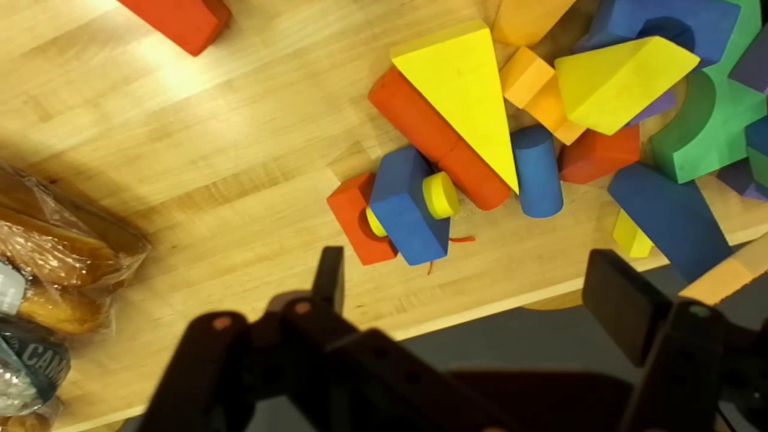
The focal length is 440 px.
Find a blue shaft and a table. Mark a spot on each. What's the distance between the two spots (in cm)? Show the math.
Blue shaft: pixel (539, 177), depth ≈ 38.3 cm
Table: pixel (239, 252), depth ≈ 48.0 cm
Offset in the image plane ≈ 30.1 cm
Depth offset = 48.0 - 38.3 = 9.7 cm
Total distance = √(offset in the image plane² + depth offset²) = √(30.1² + 9.7²) = 31.6 cm
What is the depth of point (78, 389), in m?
0.618
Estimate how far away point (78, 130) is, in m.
0.394
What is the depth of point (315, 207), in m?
0.449
